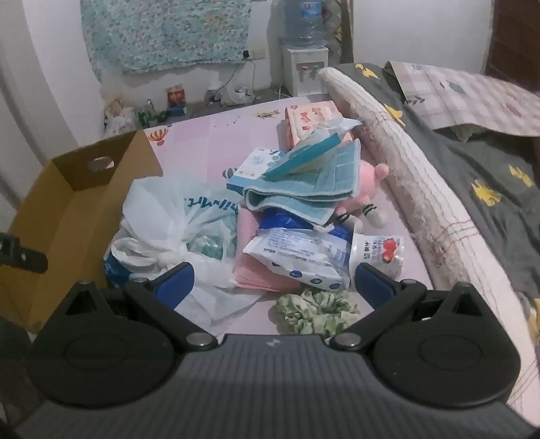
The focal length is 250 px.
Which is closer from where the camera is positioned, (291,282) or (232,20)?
(291,282)

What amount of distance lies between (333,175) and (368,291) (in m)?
0.229

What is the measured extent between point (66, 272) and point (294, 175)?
0.460 m

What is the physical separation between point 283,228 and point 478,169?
0.418 meters

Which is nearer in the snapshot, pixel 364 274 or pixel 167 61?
pixel 364 274

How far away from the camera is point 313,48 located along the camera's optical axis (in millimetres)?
1325

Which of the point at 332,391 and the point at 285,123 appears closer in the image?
the point at 332,391

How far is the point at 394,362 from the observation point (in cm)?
4.8

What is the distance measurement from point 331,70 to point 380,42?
1.448 meters

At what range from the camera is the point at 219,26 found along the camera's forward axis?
1279 mm

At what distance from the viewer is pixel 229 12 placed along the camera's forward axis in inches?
47.73

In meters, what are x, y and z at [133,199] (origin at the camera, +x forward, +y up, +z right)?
(0.292, 0.029, -0.186)

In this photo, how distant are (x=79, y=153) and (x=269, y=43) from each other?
59.70 inches

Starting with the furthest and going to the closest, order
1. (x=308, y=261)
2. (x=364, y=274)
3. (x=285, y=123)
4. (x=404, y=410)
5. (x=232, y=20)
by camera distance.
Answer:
(x=232, y=20) > (x=285, y=123) > (x=308, y=261) > (x=364, y=274) > (x=404, y=410)

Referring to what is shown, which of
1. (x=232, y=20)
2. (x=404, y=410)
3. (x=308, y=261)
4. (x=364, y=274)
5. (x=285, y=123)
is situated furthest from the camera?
(x=232, y=20)

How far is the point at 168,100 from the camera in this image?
5.241ft

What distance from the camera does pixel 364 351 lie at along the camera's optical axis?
0.058 m

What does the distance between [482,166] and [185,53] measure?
1785 mm

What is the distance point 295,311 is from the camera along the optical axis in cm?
26.4

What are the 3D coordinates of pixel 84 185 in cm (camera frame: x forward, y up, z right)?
(50.6, 9.3, -48.9)

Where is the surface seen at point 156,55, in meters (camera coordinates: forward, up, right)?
(1.334, 1.159, -0.828)

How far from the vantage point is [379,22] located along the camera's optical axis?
132.5 cm

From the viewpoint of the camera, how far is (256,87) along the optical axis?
5.441 feet
